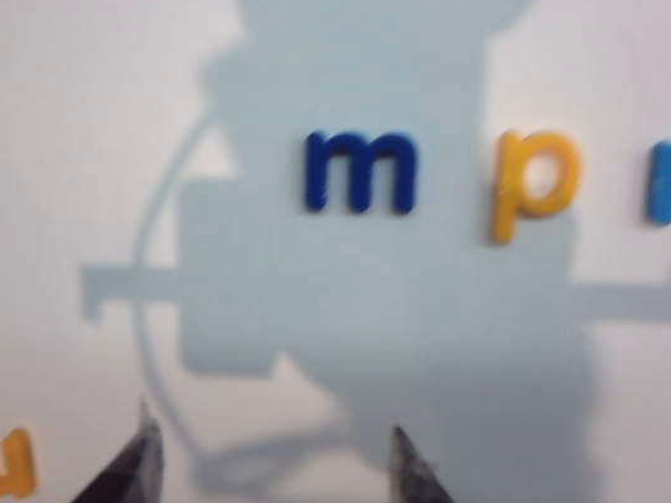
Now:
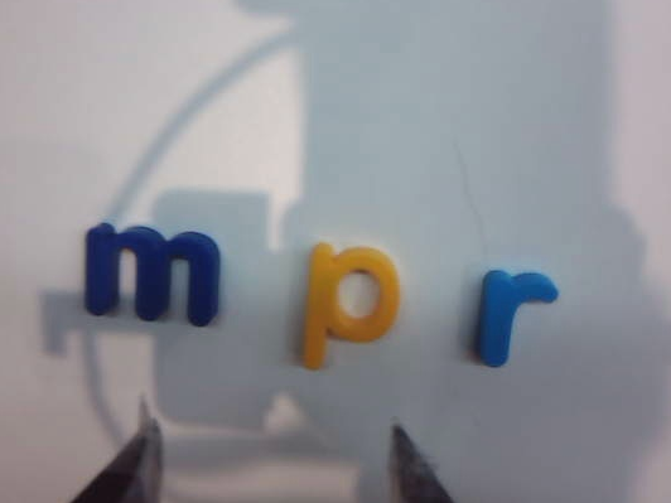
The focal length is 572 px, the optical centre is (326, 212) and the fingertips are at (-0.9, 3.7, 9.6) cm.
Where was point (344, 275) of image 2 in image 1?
[530, 156]
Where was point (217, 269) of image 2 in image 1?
[417, 161]
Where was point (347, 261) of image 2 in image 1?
[533, 143]
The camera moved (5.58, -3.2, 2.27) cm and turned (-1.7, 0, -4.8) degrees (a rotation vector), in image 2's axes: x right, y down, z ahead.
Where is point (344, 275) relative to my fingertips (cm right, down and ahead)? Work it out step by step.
Same point in image 1: (530, 156)
Lens distortion: small
With the camera's turn undone = (530, 156) rotated by (1.7, 0, 4.8) degrees = (535, 156)
Disparity in x = 535 - 344 = 191 px
Pixels from centre = 535 - 326 = 209 px
Depth = (focal length × move right - pixels from centre × move ahead) / disparity = (572 × 5.58 - 209 × 2.27) / 191 = (3191.76 - 474.43) / 191 = 2717.33 / 191 = 14.2 cm
Right of the camera = (x - centre x) × depth / focal length = (344 - 326) × 14.2 / 572 = 0.4 cm
Down from the camera = (y - centre y) × depth / focal length = (275 - 212) × 14.2 / 572 = 1.6 cm
Offset = (right, down, depth) - fingertips = (0.4, 1.6, 14.2) - (-0.9, 3.7, 9.6) = (1.3, -2.1, 4.6) cm
Is that point where the fingertips would close? no
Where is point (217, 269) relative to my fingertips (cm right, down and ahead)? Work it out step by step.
Same point in image 1: (417, 161)
Lens distortion: small
With the camera's turn undone = (417, 161) rotated by (1.7, 0, 4.8) degrees = (422, 152)
Disparity in x = 422 - 217 = 205 px
Pixels from centre = 422 - 326 = 96 px
Depth = (focal length × move right - pixels from centre × move ahead) / disparity = (572 × 5.58 - 96 × 2.27) / 205 = (3191.76 - 217.92) / 205 = 2973.84 / 205 = 14.5 cm
Right of the camera = (x - centre x) × depth / focal length = (217 - 326) × 14.5 / 572 = -2.8 cm
Down from the camera = (y - centre y) × depth / focal length = (269 - 212) × 14.5 / 572 = 1.4 cm
Offset = (right, down, depth) - fingertips = (-2.8, 1.4, 14.5) - (-0.9, 3.7, 9.6) = (-1.9, -2.3, 4.9) cm
Is that point where the fingertips would close? no
